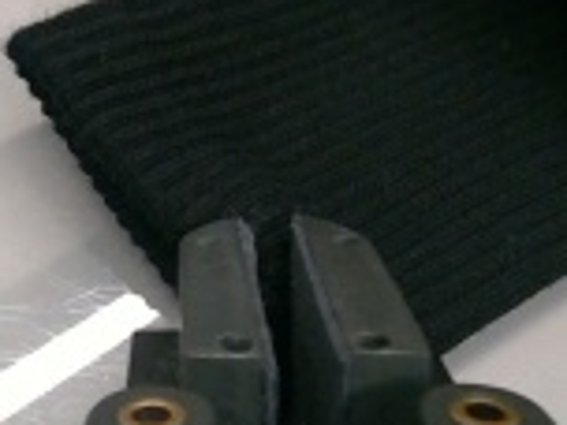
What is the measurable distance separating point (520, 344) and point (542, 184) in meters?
0.025

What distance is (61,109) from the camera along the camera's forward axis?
0.111m

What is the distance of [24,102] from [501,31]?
8.1 cm

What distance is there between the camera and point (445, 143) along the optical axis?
0.425 feet

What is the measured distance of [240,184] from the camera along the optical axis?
0.113 metres

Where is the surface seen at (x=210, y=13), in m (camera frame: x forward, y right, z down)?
(0.124, -0.012, -0.030)

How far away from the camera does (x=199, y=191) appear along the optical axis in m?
0.110

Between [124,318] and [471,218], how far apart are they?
0.053m

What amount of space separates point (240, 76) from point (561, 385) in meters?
0.069

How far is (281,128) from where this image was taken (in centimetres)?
12.2

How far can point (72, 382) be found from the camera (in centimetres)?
10.8

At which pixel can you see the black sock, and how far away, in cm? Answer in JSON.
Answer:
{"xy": [401, 91], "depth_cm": 13.2}

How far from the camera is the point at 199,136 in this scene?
11.5cm

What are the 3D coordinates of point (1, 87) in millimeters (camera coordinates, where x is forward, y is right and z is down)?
(128, -46, -20)

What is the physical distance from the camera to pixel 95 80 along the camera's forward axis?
0.367 feet
